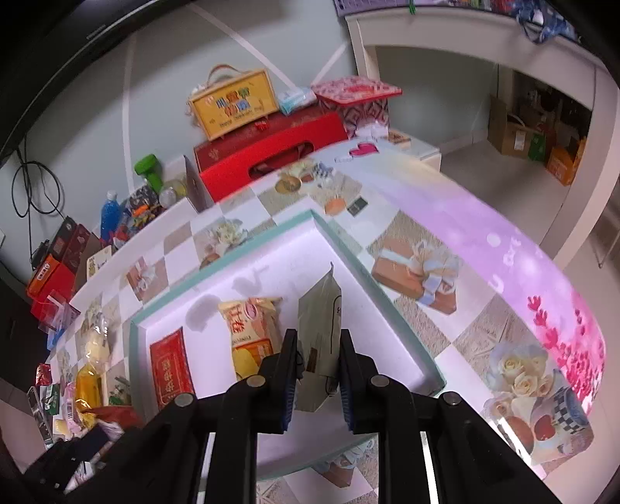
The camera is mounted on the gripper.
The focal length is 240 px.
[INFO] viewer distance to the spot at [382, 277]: 22.9 centimeters
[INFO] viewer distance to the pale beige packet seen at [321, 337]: 10.1 centimeters
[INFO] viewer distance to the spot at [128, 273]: 34.1 centimeters
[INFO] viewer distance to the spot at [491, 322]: 15.3 centimeters
